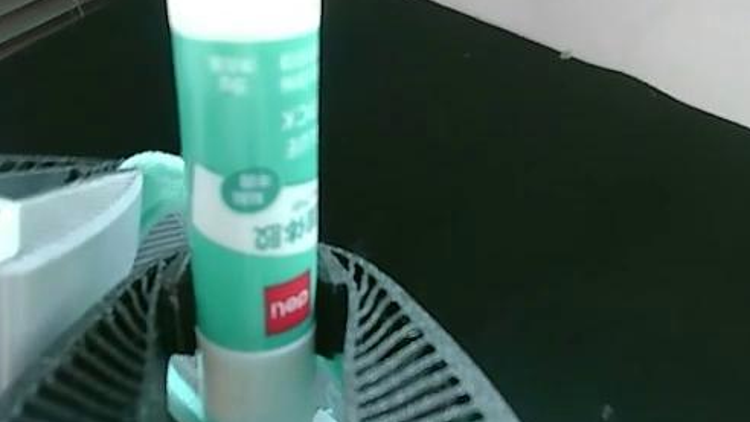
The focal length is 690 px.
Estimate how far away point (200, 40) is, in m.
0.102
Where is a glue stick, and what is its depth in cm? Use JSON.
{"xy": [249, 147], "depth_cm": 10.5}
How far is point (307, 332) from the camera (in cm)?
12.5
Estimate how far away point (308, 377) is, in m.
0.128
